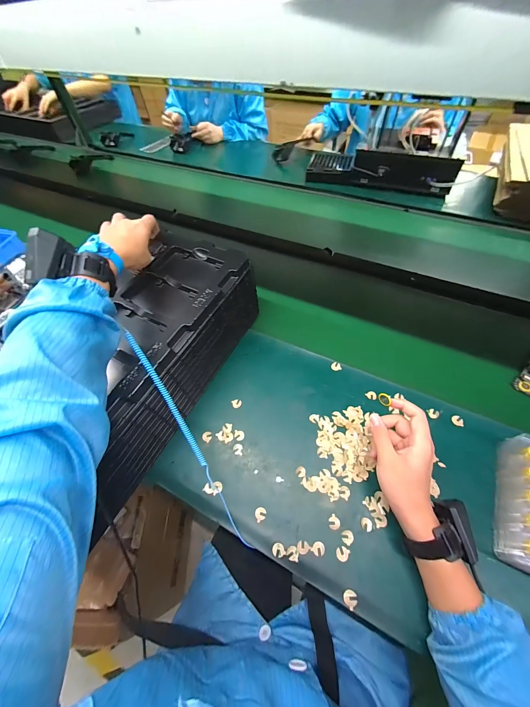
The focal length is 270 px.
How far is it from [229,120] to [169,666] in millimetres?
1764

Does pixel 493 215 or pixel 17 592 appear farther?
pixel 493 215

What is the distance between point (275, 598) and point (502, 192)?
4.142ft

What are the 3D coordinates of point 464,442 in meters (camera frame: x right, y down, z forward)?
(0.346, 0.154, 0.461)

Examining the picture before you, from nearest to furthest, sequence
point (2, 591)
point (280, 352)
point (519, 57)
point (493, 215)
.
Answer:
point (2, 591) < point (519, 57) < point (280, 352) < point (493, 215)

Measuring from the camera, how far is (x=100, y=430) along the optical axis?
0.960 ft

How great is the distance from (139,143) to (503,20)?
2157mm

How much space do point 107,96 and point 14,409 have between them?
2.255 meters

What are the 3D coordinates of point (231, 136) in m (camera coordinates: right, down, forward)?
(-0.165, -1.076, 1.317)

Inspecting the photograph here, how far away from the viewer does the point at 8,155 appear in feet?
4.629

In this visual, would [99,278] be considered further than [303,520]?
No

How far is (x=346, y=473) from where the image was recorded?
444mm

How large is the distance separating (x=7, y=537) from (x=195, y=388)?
0.349 meters

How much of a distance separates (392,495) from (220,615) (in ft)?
1.250

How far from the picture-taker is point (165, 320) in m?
0.441

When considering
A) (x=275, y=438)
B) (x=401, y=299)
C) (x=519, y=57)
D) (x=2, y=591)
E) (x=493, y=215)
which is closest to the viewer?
(x=2, y=591)

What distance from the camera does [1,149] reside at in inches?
54.79

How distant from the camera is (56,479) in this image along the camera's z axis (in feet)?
0.712

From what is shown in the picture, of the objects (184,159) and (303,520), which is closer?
(303,520)

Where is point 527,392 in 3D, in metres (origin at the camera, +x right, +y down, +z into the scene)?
(0.505, 0.074, 0.511)

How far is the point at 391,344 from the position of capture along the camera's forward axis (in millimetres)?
570

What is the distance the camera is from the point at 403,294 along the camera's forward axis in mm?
726

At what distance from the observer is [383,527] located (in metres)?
0.403
